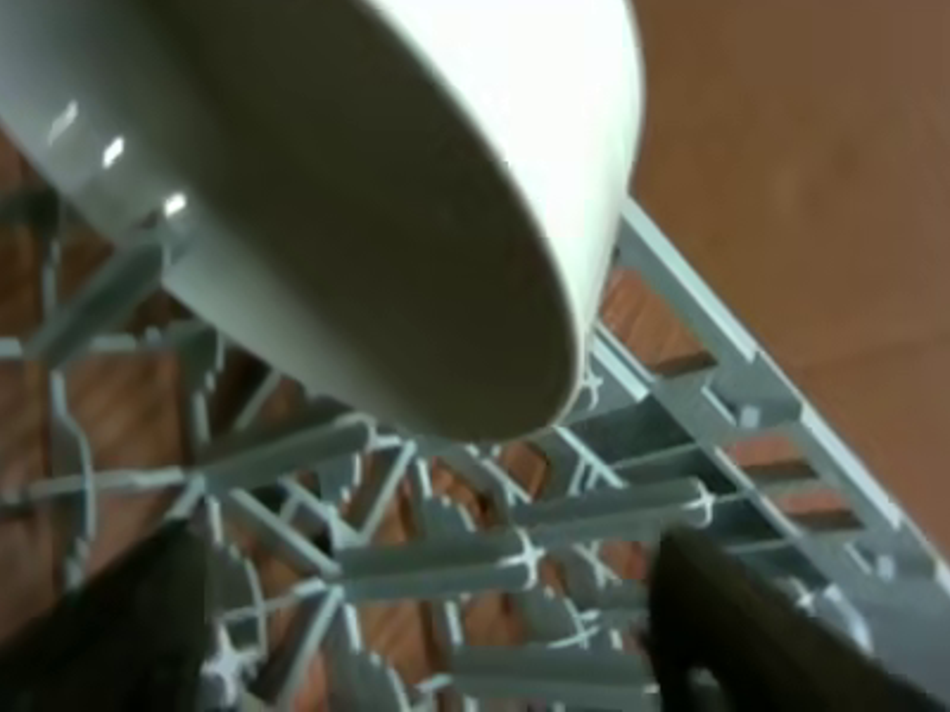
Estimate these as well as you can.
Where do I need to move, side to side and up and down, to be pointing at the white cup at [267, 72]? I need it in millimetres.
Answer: 29 millimetres left and 47 millimetres up
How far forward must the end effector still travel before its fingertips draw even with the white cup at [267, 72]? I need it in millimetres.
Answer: Approximately 72 millimetres
